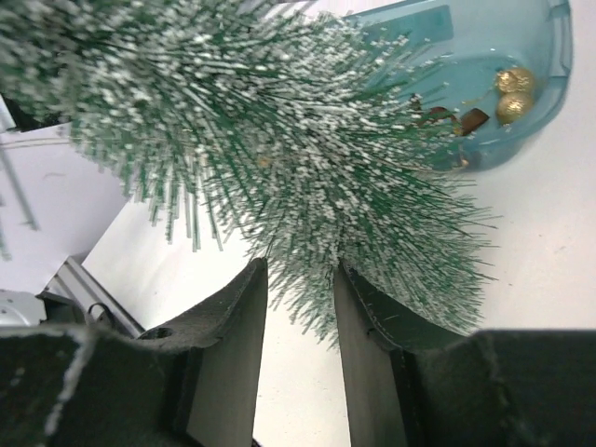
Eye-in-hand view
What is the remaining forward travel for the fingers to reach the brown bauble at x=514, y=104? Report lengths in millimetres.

272 millimetres

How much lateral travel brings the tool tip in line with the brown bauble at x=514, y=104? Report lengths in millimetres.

Right: 234 millimetres

